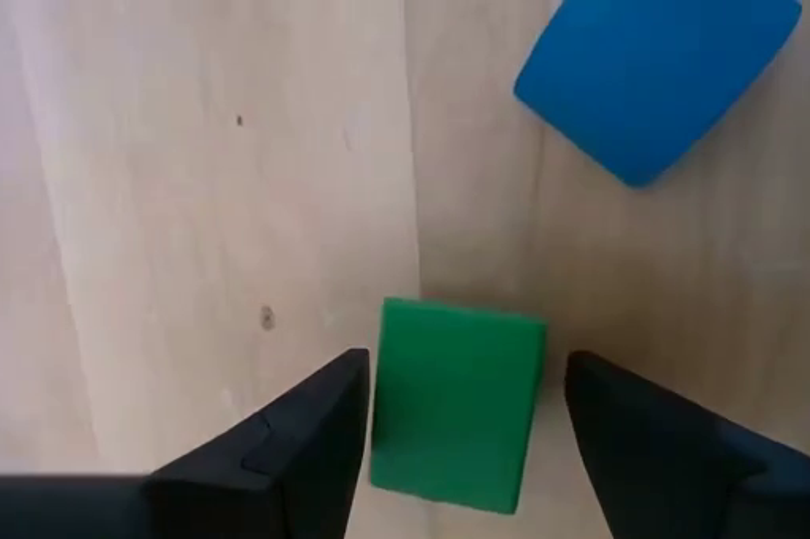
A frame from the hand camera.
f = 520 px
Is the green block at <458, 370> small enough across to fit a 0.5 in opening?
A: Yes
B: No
B

